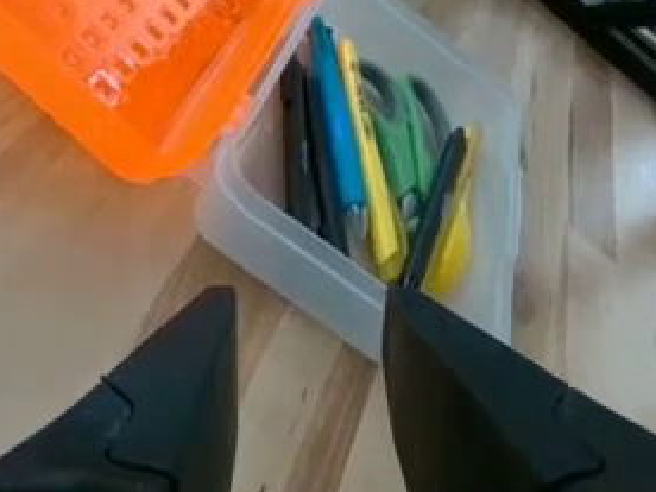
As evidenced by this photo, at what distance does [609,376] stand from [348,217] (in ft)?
0.567

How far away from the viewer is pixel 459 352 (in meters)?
0.086

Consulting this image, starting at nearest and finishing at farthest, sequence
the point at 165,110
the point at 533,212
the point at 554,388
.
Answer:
the point at 554,388 < the point at 165,110 < the point at 533,212

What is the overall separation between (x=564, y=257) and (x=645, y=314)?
6.5 centimetres

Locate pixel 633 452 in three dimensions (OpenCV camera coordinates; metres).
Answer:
(0.025, 0.017, 0.066)

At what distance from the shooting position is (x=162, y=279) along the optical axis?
0.889 ft

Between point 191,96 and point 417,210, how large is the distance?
0.396 ft

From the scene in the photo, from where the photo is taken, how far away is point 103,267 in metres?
0.258

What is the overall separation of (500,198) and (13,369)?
0.898 feet

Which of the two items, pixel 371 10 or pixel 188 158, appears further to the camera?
pixel 371 10

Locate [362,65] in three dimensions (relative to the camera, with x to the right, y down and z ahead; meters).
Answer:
(0.018, -0.098, 0.415)

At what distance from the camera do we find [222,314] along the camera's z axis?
0.312 feet

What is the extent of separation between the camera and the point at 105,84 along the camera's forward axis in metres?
0.299

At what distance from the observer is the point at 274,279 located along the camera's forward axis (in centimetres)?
29.2

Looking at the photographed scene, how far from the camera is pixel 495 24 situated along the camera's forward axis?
61.6 cm

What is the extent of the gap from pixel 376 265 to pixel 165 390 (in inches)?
10.59

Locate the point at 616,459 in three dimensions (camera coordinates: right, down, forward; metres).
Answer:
(0.023, 0.017, 0.065)

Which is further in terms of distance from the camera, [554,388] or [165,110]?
[165,110]

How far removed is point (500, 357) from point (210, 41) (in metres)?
0.309

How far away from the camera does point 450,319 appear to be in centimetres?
9.6

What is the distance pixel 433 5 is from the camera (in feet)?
1.849

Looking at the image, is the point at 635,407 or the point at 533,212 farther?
the point at 533,212

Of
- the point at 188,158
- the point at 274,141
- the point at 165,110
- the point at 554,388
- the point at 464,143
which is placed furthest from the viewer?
the point at 464,143
